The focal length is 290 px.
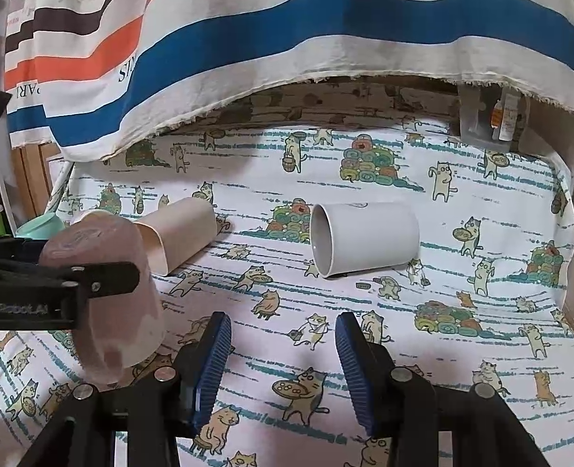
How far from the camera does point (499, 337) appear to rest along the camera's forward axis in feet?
0.70

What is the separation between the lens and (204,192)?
0.44 m

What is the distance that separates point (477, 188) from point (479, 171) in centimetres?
2.2

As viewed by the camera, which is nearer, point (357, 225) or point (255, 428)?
point (255, 428)

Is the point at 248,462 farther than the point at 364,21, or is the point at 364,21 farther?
the point at 364,21

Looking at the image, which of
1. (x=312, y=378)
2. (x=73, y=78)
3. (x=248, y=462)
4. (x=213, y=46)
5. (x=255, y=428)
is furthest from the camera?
(x=73, y=78)

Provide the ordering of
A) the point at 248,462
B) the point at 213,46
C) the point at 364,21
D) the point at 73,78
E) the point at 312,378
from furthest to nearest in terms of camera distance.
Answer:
1. the point at 73,78
2. the point at 213,46
3. the point at 364,21
4. the point at 312,378
5. the point at 248,462

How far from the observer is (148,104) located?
0.30 meters

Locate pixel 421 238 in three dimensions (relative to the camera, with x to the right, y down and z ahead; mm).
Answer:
(175, 5, 346)

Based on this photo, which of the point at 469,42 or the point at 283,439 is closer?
the point at 283,439

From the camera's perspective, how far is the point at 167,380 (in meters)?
0.07

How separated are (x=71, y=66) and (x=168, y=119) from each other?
362 mm

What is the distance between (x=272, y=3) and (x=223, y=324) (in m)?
0.35

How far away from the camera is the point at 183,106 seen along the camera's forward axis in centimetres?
29.1

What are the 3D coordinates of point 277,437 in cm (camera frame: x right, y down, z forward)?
(-0.6, 13.1, 15.2)

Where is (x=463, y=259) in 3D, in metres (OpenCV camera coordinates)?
(0.230, 0.032, 0.324)

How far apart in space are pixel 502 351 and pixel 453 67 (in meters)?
0.31

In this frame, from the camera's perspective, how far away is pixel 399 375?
7.4 cm

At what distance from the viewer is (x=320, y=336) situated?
9.33 inches

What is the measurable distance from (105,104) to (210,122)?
198 mm

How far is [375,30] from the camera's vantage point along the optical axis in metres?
0.25

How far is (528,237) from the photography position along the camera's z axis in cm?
28.9

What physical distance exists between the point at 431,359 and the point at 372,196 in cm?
21.8
